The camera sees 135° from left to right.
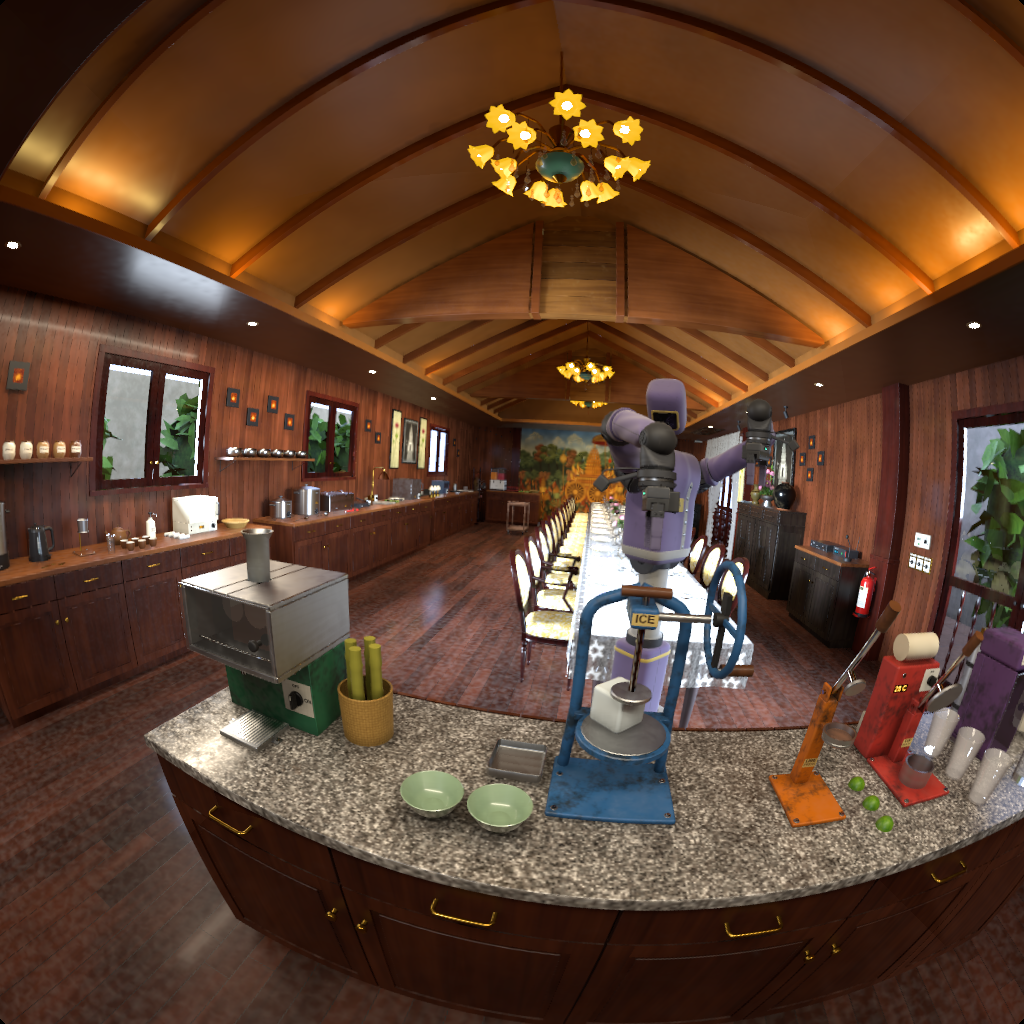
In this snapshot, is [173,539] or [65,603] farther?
[173,539]

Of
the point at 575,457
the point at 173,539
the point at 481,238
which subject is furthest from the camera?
the point at 575,457

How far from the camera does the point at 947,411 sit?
2256 millimetres

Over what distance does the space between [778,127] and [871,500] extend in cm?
378.2

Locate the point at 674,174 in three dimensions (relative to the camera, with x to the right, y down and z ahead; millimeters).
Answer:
(1129, -2346, 2230)

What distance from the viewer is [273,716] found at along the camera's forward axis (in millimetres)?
894

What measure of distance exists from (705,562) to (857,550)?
189.3 centimetres

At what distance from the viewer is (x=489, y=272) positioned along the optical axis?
11.300ft

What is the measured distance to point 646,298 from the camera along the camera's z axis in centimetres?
322.1

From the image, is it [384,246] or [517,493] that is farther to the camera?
[517,493]

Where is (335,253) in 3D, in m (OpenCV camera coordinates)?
(-1.379, -2.019, 2.784)

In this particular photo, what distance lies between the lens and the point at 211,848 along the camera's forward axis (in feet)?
2.303

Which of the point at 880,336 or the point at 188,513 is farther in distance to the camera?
the point at 188,513

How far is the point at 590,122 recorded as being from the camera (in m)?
1.275

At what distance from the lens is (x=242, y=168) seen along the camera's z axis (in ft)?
5.142

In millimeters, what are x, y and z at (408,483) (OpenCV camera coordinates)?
(-1769, -487, 7271)

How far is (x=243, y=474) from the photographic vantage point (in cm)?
393.8

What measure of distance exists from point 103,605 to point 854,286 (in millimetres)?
5557

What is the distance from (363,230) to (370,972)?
13.125ft

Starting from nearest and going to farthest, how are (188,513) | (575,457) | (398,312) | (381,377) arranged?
(188,513)
(398,312)
(381,377)
(575,457)

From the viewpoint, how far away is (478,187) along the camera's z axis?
2.655 m

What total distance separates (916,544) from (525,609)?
357.0 centimetres

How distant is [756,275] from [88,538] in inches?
223.80
